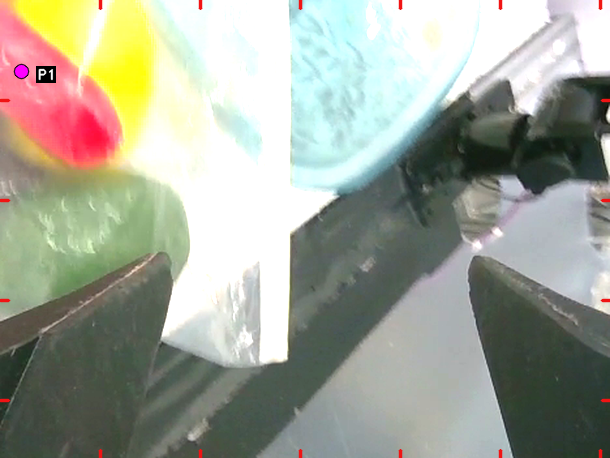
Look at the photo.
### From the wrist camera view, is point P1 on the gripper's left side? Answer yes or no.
yes

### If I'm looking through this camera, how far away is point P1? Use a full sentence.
In this image, the depth of point P1 is roughly 15.9 cm.

